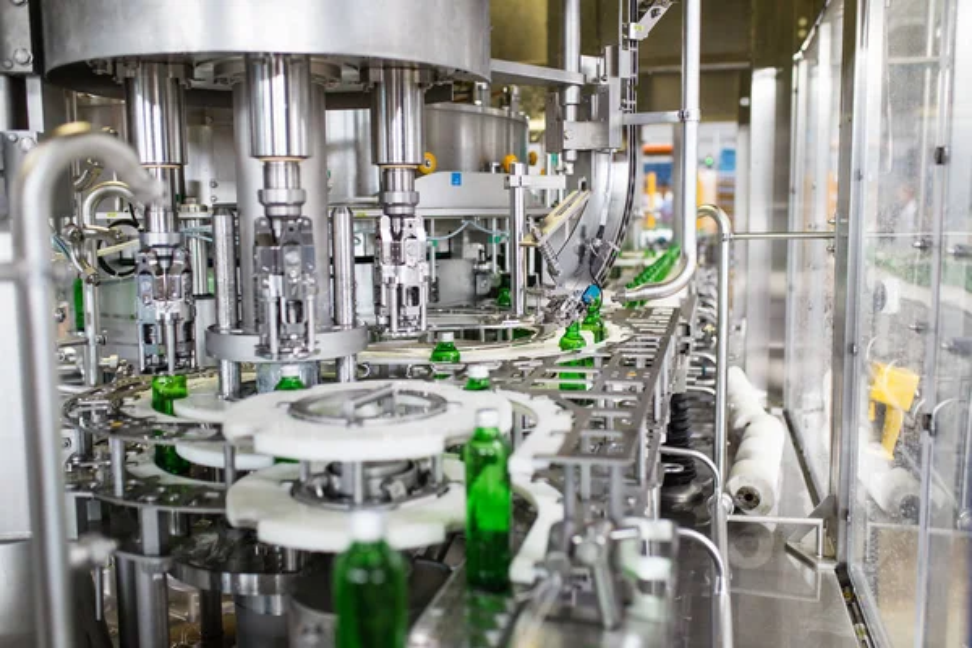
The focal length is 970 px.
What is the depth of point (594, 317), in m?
3.357
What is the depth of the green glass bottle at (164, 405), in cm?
233.8
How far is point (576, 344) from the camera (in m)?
2.961
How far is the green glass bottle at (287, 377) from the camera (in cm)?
217.6
